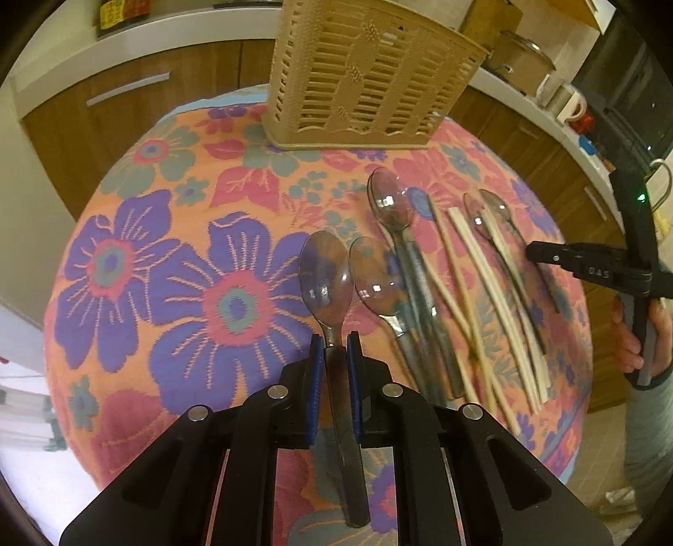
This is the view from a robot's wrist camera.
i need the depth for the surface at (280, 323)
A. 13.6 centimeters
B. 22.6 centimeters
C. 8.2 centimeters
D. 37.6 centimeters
A
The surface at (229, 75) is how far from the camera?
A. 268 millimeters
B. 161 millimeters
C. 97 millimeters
A
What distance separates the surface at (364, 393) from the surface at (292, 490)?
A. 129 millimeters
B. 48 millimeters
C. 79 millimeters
C
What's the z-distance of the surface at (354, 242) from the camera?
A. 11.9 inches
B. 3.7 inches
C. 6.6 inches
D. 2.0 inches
C
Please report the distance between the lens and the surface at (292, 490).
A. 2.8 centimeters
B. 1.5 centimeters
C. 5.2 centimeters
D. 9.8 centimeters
D
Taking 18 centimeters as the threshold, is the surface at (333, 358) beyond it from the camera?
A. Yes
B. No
B
